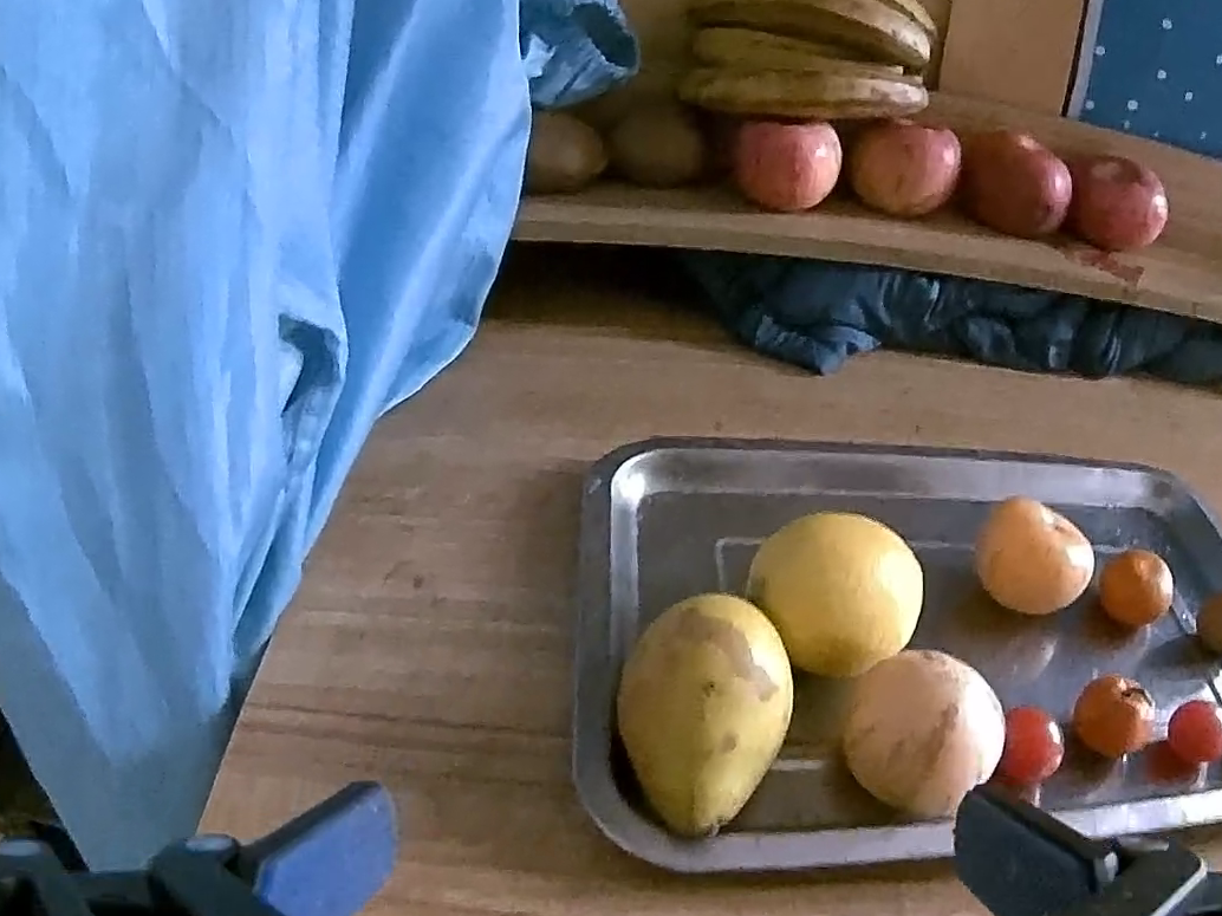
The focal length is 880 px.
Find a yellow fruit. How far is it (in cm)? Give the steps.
Location: (703, 700)
Edges: (645, 795), (760, 612)
Span in pixels = √((760 − 645)² + (795 − 612)²) = 216 px
Real span ≈ 6.1 cm
Distance = focal length × real span ÷ span in pixels = 880 × 6.1 ÷ 216 = 24.9 cm
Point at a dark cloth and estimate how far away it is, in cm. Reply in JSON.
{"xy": [816, 316], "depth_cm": 45.4}
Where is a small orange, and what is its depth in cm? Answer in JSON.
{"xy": [1137, 583], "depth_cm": 31.5}
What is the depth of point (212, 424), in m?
0.24
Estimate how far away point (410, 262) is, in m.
0.35
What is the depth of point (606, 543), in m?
0.32
